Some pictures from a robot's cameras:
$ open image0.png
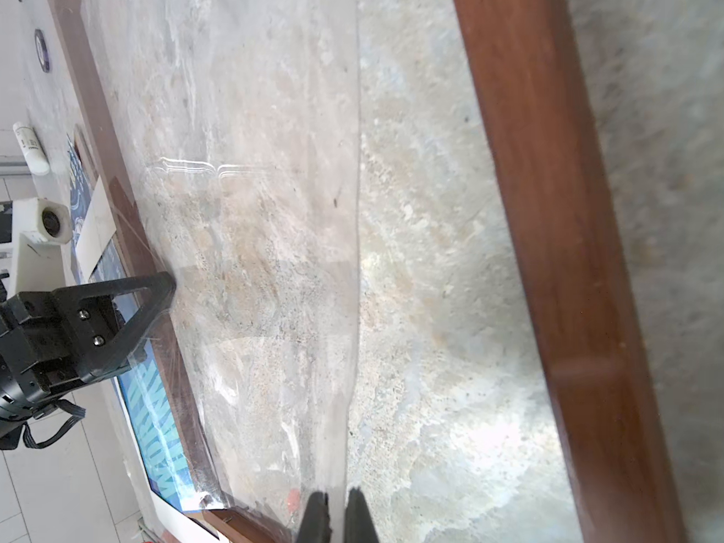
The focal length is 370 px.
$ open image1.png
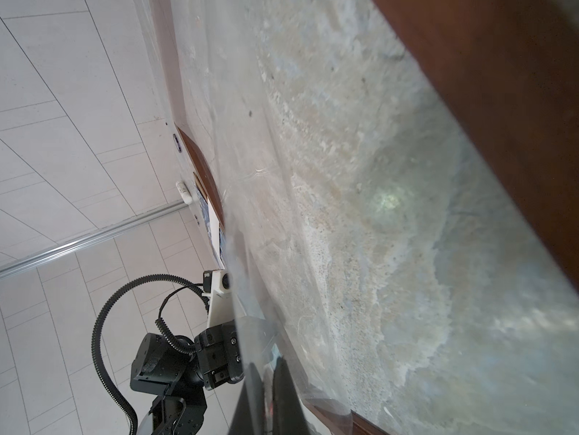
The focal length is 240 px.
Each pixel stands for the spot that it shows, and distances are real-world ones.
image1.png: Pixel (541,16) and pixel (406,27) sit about 29 mm from each other.
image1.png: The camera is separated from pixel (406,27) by 73 mm.
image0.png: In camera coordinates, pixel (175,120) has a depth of 228 mm.
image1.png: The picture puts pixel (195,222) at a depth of 979 mm.
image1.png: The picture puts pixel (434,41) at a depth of 69 mm.
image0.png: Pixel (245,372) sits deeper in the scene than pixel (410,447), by 88 mm.
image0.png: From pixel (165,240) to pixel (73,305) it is 82 mm.
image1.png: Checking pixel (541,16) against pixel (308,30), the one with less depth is pixel (541,16).
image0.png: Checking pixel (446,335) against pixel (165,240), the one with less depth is pixel (446,335).
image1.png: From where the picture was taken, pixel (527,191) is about 63 mm away.
